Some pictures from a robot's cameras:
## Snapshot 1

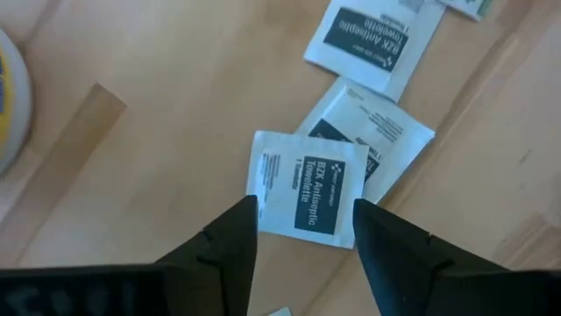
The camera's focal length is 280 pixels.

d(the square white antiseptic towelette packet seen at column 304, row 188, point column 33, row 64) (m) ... 0.166
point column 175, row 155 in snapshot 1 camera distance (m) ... 0.151
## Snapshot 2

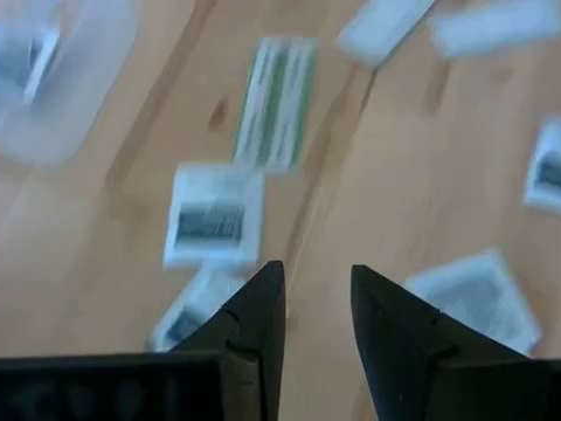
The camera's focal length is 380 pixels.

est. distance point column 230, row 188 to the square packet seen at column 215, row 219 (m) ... 0.020
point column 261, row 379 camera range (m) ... 0.065
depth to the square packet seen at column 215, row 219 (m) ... 0.215
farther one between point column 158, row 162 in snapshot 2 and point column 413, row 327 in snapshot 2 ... point column 158, row 162 in snapshot 2
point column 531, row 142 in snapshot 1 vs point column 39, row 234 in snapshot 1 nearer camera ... point column 531, row 142 in snapshot 1
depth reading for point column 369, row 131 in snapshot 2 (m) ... 0.230
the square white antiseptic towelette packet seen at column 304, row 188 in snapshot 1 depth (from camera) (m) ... 0.143
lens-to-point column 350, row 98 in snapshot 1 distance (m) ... 0.143
